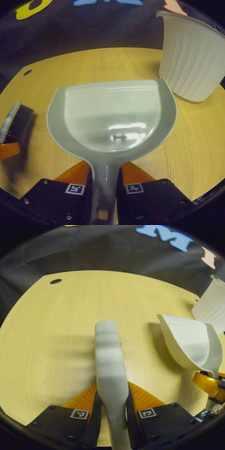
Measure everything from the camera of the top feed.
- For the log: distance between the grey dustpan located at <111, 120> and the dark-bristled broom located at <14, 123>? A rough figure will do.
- Close to 20 centimeters.
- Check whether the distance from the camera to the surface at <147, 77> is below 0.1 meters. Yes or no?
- No
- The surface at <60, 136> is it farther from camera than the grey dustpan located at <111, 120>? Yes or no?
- No
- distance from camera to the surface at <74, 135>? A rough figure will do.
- The depth is 15 centimeters.
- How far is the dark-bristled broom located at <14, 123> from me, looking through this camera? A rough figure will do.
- The dark-bristled broom located at <14, 123> sits about 15 centimeters away.
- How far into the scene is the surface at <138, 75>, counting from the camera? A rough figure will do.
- That's 29 centimeters.
